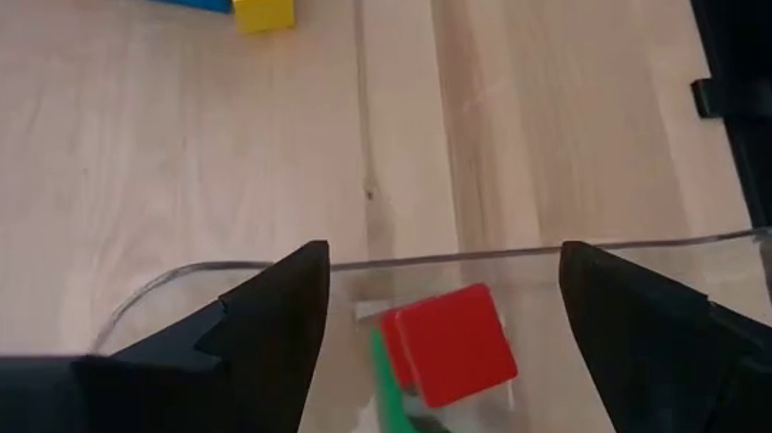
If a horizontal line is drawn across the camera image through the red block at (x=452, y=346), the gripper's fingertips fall above it.
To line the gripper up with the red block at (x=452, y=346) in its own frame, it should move 0.3 inches right and 2.1 inches down.
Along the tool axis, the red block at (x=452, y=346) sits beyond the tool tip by 1.5 inches.
